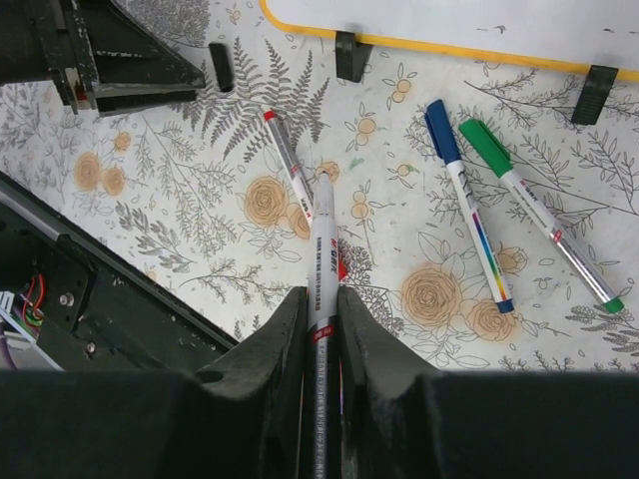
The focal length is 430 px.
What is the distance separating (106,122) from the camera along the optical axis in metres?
0.426

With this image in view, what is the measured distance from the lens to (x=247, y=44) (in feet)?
1.168

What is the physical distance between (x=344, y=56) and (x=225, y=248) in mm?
178

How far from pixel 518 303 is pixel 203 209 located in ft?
0.843

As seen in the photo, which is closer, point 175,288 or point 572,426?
point 572,426

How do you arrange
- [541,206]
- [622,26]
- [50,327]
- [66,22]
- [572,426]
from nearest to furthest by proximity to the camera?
[572,426], [622,26], [541,206], [66,22], [50,327]

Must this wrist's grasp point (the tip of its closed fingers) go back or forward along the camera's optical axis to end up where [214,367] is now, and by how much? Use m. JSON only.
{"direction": "back", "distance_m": 0.068}

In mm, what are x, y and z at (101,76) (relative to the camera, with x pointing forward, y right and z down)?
(306, -154, -115)

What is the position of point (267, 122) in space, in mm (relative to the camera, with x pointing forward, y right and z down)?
(332, -40, -90)

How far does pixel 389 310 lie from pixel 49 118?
0.418 meters

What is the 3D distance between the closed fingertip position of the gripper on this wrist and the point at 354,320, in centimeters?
4.1

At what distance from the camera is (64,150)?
0.454 m

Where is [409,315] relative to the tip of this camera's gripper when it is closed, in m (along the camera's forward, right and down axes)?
(0.145, 0.061, 0.032)

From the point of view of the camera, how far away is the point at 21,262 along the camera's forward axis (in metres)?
0.435

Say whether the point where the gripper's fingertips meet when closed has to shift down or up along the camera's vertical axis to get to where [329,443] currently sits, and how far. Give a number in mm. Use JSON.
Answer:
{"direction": "down", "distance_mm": 28}

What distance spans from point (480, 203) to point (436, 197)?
0.093 ft

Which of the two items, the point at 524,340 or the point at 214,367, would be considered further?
the point at 524,340

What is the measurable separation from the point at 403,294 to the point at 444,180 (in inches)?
3.24

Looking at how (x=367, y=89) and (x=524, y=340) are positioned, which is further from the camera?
(x=367, y=89)

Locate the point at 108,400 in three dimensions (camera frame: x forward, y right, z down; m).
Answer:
(0.033, -0.016, 0.012)

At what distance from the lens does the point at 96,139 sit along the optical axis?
43.2cm

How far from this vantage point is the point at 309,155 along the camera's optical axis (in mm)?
330

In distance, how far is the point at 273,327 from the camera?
0.341ft

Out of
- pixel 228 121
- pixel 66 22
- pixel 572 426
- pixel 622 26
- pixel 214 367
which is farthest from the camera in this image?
pixel 228 121

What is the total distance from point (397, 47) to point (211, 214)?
19.7cm

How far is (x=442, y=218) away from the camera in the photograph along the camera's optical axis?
286mm

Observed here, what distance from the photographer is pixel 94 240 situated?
0.434m
